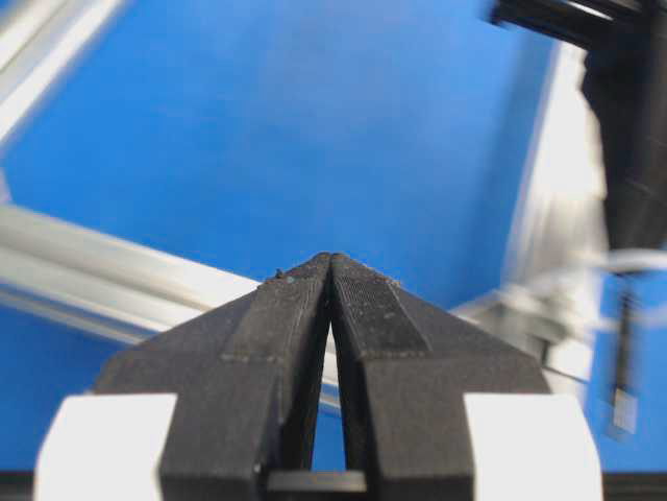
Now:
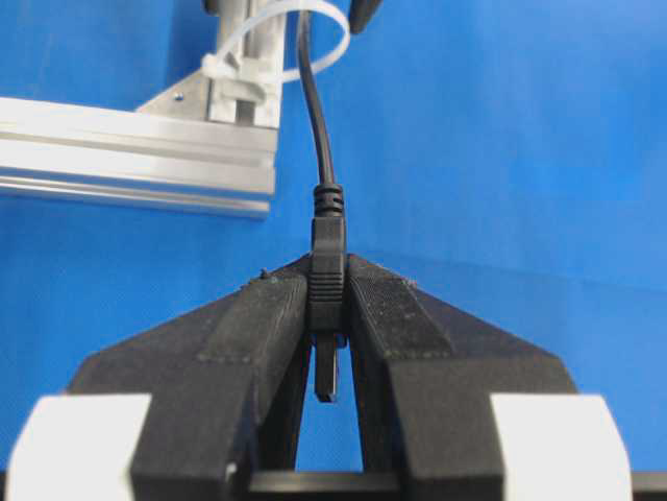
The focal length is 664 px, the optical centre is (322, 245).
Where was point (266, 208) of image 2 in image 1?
hidden
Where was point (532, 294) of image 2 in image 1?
out of view
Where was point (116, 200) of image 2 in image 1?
hidden
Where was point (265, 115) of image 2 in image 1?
[567, 360]
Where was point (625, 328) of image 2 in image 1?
out of view
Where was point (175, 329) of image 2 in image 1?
on the gripper
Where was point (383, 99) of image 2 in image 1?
out of view
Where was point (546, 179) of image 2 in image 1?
out of view
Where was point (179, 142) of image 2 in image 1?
hidden
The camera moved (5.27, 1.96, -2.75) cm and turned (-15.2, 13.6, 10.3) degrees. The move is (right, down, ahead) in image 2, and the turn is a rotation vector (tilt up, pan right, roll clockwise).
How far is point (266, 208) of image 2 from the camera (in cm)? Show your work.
Match in image 1: hidden, so can't triangulate
Estimated depth ~ 28.3 cm
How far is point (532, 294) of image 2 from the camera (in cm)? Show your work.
Match in image 1: out of view, so can't triangulate
Estimated depth ~ 30.4 cm
